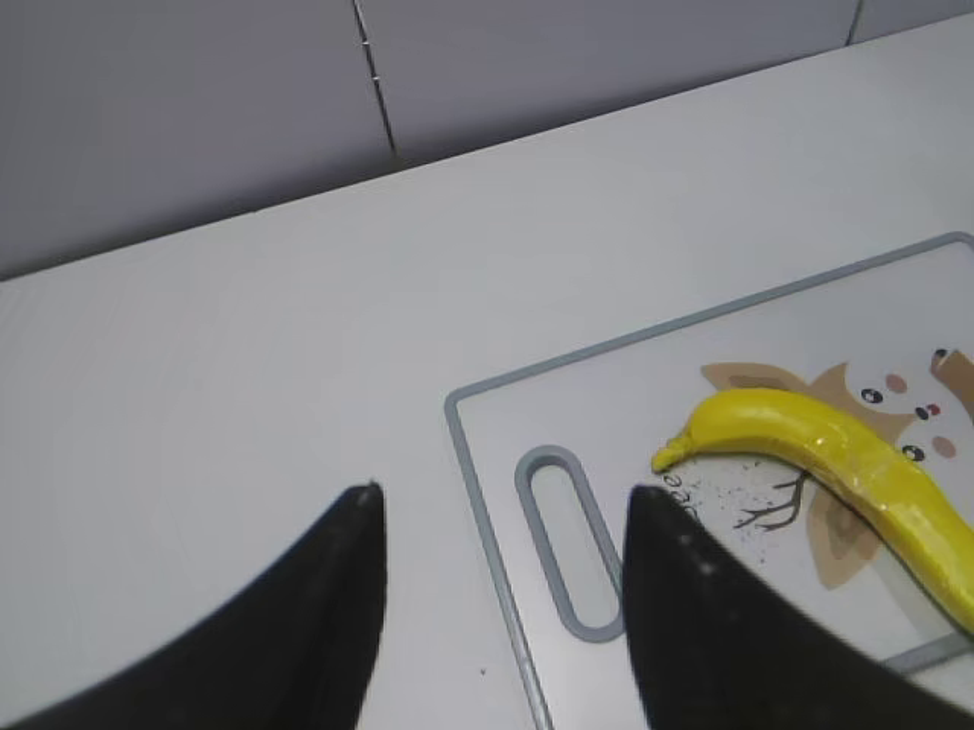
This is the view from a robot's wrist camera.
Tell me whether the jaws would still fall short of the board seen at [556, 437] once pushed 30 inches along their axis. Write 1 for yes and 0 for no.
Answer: 0
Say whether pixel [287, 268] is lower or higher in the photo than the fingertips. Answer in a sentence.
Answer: In the photo, pixel [287, 268] appears higher than the fingertips.
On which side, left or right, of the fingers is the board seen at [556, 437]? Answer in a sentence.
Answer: Relative to the end effector, the board seen at [556, 437] falls on the right.
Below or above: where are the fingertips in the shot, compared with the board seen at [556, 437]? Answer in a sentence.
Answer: In the shot, the fingertips are below the board seen at [556, 437].
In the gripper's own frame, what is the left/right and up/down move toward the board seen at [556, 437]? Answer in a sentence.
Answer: The alignment correction needed for the board seen at [556, 437] in the gripper frame is 1.4 inches right and 5.4 inches down.
